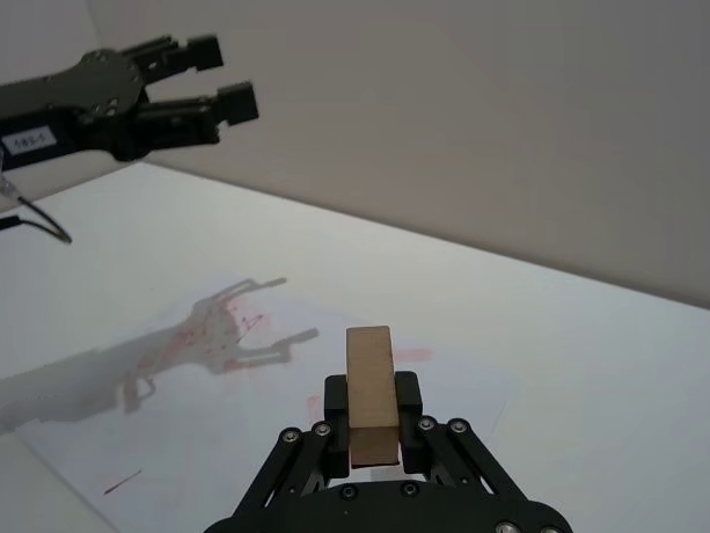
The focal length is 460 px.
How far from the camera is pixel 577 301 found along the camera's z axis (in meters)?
0.369

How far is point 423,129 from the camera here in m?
0.440

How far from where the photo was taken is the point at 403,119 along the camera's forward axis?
449 mm

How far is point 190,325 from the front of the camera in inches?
15.46

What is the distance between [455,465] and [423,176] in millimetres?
367

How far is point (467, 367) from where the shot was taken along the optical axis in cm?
32.0

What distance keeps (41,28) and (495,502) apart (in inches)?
35.26

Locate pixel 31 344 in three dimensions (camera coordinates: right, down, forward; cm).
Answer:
(-28.5, 6.9, 40.1)

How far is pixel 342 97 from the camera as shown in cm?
48.3

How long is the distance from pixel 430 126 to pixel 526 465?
0.306 meters

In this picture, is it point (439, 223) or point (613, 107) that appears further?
point (439, 223)

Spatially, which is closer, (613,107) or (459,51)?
(613,107)

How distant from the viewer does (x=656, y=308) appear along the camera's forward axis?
13.94 inches

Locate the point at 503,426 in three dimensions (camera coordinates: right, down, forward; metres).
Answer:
(0.092, 0.100, 0.279)

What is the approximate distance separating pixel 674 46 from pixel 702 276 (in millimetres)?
172

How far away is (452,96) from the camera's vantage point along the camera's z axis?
407mm

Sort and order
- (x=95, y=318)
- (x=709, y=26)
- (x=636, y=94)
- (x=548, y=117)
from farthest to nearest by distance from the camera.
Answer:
(x=95, y=318), (x=548, y=117), (x=636, y=94), (x=709, y=26)

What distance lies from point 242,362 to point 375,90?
0.952 ft

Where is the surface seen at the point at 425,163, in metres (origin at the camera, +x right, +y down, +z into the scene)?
(0.071, -0.103, 0.456)

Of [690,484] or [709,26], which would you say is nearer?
[690,484]

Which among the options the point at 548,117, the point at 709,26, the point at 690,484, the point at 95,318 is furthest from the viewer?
the point at 95,318

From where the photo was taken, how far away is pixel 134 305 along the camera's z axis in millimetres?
432

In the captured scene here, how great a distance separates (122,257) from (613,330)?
1.624 ft
